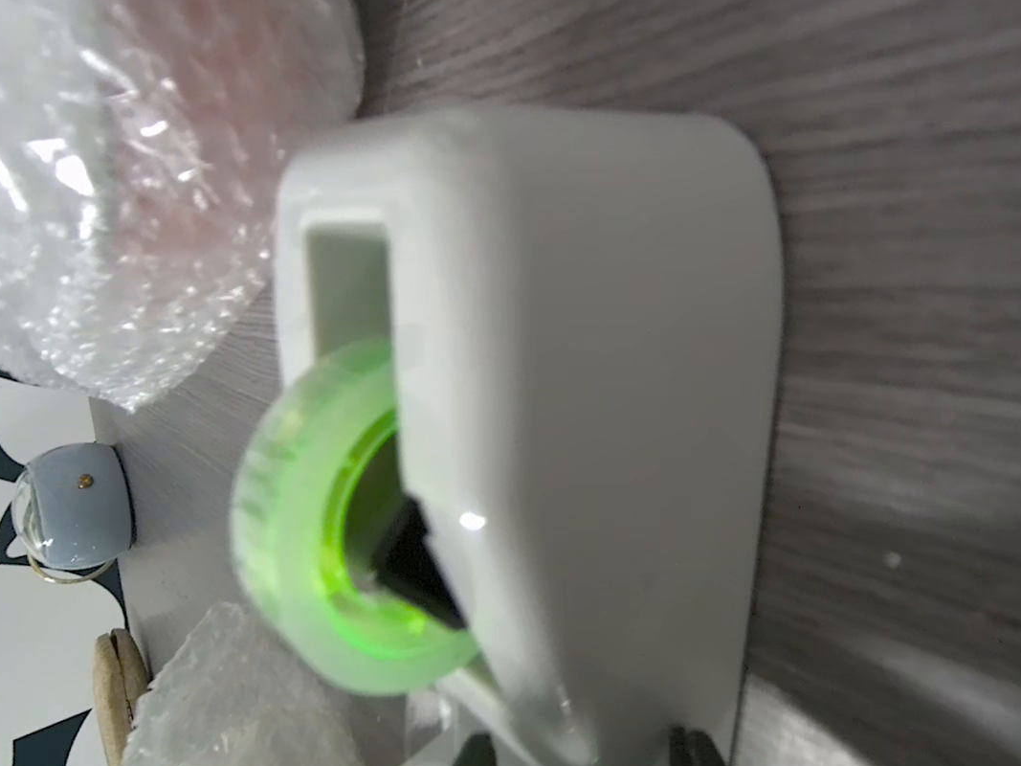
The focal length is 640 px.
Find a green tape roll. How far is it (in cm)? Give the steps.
Pixel: (320, 466)
Opposite edges: (291, 384), (381, 695)
Span in pixels = sqrt((381 - 291)**2 + (695 - 384)**2) = 324 px
Actual span ~ 4.0 cm
Depth = focal length * actual span / span in pixels = 640 * 4.0 / 324 = 7.9 cm
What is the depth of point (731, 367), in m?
0.085
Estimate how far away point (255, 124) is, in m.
0.121
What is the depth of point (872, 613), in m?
0.088
